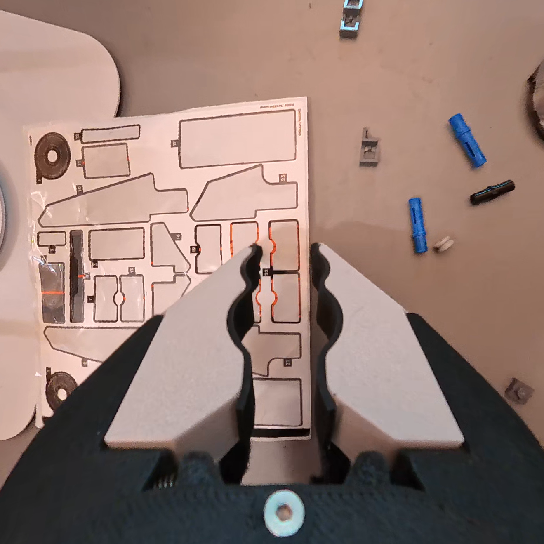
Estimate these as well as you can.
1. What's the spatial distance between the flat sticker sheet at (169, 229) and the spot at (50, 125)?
8.5 cm
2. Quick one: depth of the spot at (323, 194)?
15.6 cm
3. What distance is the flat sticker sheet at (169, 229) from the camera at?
16.8 cm
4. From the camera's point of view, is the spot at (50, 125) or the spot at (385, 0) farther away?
the spot at (50, 125)
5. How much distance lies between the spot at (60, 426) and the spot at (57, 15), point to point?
21.2 cm
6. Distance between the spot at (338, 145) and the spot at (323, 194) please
2.3 cm
